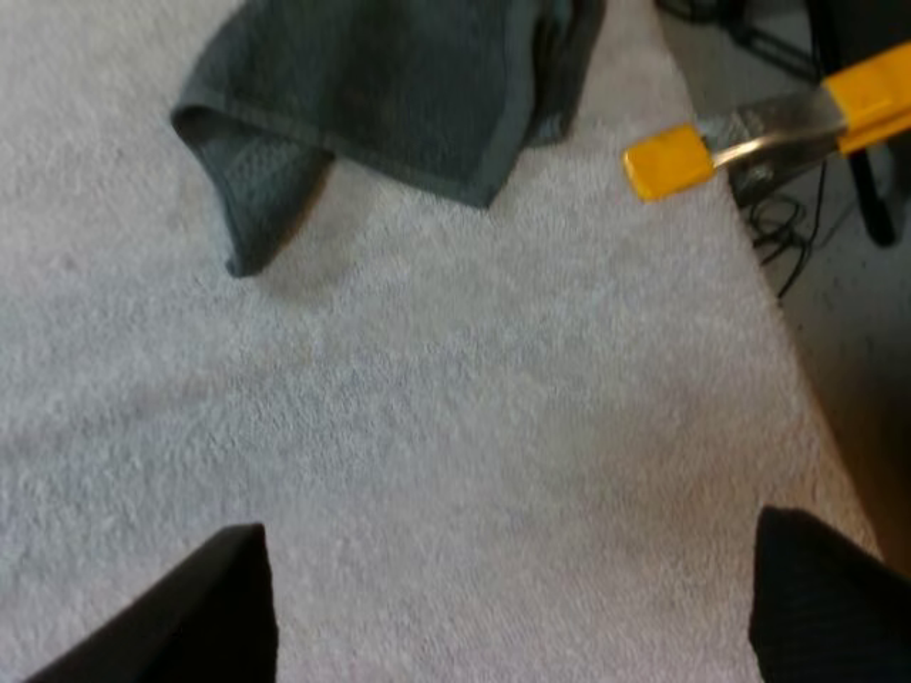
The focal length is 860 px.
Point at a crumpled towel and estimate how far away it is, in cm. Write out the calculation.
Position in the image: (386, 86)
Edges: (193, 154), (593, 39)
Size in pixels = sqrt((593 - 193)^2 + (154 - 39)^2) = 416 px
Actual size ≈ 19.2 cm
Depth = focal length * actual size / size in pixels = 860 * 19.2 / 416 = 39.7 cm
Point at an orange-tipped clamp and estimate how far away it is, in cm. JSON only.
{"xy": [753, 131], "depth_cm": 37.8}
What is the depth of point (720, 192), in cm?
37.6
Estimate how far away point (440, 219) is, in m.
0.390
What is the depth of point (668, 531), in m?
0.341
